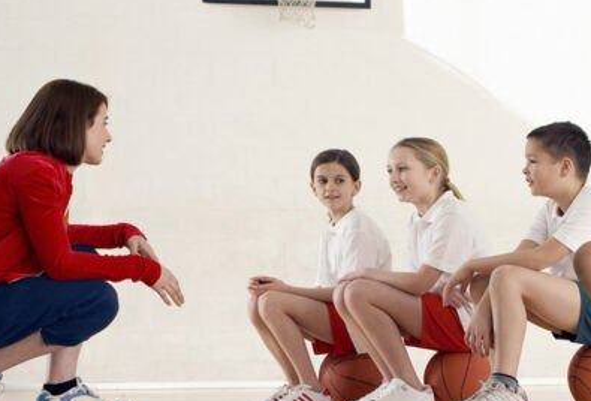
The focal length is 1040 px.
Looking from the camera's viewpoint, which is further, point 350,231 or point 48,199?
point 350,231

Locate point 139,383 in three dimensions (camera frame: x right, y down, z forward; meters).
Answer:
(-0.83, 0.97, 5.56)

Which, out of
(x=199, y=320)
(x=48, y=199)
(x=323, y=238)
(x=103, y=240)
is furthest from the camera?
(x=199, y=320)

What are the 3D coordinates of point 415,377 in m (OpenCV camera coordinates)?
(0.37, 0.55, 3.21)

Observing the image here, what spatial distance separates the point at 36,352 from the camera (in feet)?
9.52

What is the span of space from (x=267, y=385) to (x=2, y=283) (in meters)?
2.99

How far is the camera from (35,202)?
274cm

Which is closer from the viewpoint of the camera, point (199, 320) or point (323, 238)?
point (323, 238)

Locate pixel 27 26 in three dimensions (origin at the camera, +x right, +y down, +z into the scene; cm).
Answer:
(-147, -95, 569)

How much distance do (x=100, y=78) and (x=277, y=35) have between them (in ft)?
3.37

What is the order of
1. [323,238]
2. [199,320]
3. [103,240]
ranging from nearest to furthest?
[103,240] → [323,238] → [199,320]

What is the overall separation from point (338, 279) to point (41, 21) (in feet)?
9.51

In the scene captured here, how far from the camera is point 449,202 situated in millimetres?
3394

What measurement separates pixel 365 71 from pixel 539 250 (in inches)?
123

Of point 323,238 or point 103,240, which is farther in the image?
point 323,238

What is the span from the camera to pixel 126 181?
5713 mm

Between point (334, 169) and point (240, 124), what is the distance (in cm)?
218

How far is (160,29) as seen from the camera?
5.80 m

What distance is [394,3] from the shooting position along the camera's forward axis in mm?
6076

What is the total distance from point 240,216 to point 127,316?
82 centimetres

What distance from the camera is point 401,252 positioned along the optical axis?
6031 millimetres

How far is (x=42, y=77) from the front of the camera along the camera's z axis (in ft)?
18.6

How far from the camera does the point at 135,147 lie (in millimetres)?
5735
